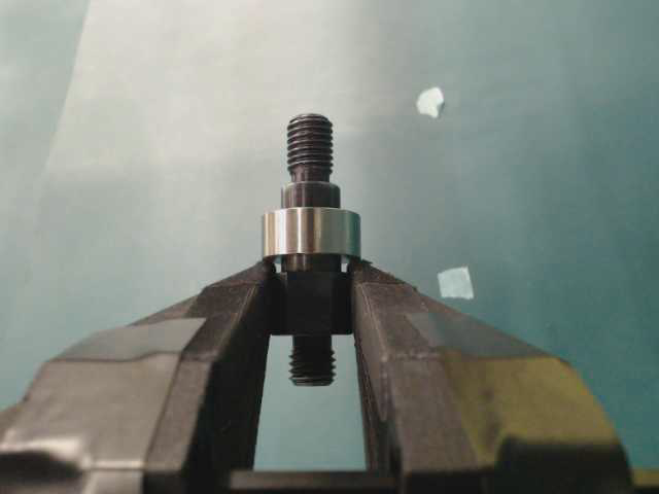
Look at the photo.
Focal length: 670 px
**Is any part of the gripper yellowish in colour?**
Yes, the finger on the right has a yellowish patch.

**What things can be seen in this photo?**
A dark threaded shaft, a shiny metal ring, two dark gripper fingers, and two small pale scraps on a blue-green surface.

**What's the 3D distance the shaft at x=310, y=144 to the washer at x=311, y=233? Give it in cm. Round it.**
2 centimetres

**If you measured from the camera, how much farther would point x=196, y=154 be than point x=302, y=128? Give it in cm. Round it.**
12 centimetres

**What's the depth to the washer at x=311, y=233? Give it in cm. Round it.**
16 centimetres

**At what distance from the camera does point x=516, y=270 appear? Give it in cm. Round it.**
22 centimetres

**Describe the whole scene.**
Two dark gripper fingers reach in from the bottom of the view and meet around a dark rod with threaded ends and a shiny silver ring around it. Behind them is a plain blue-green surface with two small pale pieces on the right side.

